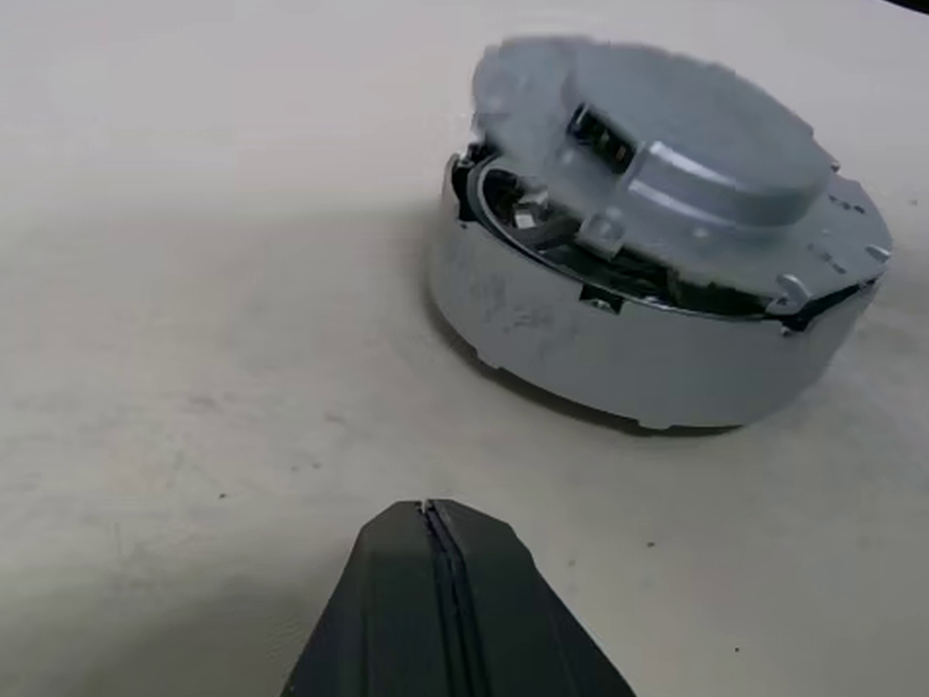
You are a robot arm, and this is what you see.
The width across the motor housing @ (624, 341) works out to 3.3 inches.
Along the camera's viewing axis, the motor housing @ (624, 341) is 5.4 inches out.
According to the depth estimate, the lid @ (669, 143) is 5.2 inches from the camera.
